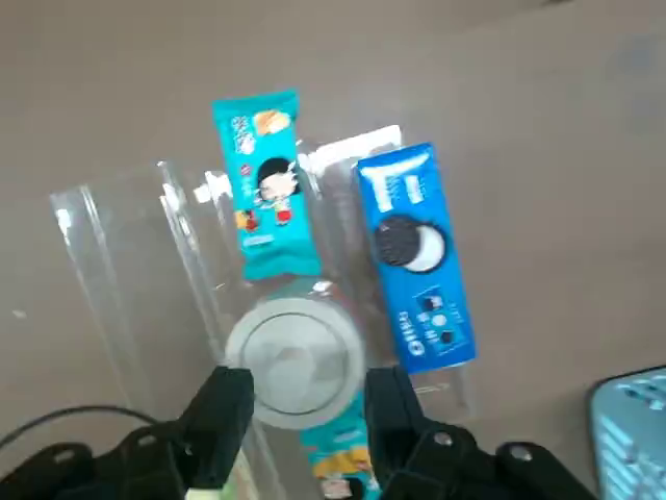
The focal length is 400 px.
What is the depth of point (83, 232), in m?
0.385
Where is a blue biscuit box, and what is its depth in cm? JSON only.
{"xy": [408, 219], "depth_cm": 30.7}
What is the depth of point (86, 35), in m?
0.363
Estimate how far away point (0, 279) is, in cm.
38.9
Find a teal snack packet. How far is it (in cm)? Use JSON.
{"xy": [255, 125], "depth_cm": 25.9}
